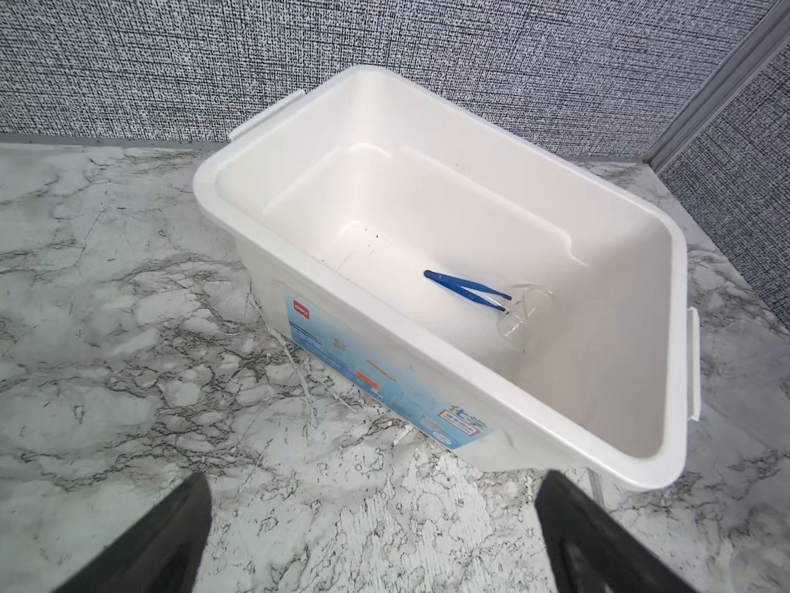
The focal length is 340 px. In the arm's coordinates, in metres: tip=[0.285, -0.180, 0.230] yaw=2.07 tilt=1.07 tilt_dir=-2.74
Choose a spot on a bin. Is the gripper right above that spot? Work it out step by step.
Bin: at (364, 187)
Spot straight below the gripper: (320, 526)
Error right in the image: about 0.023 m
Error up in the image: about 0.325 m
Image right, in the arm's axes = (cos(yaw), sin(yaw)) = (cos(2.07), sin(2.07)) = (-0.479, 0.878)
Image up, in the arm's axes = (-sin(yaw), cos(yaw)) = (-0.878, -0.479)
Move = error right * image right + error up * image up = 0.023 * (-0.479, 0.878) + 0.325 * (-0.878, -0.479) = (-0.296, -0.135) m
Target = tip + move = (0.285, -0.180) + (-0.296, -0.135) = (-0.011, -0.315) m
Distance to move = sqrt((-0.296)^2 + (-0.135)^2) = 0.325 m
Lined up (within 0.02 m)? 0.325 >= 0.02, so no
